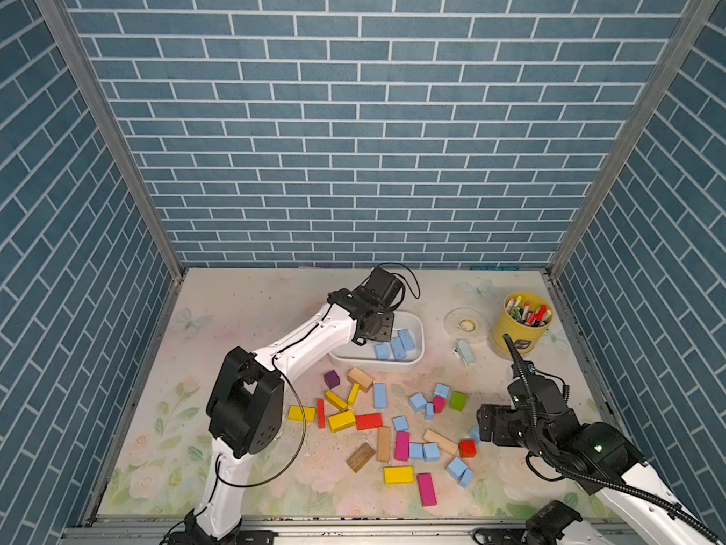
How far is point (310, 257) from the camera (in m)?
1.242
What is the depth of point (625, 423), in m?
0.969
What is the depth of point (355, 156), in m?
0.973
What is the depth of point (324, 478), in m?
0.851
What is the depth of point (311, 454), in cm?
87.5
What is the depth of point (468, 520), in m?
0.816
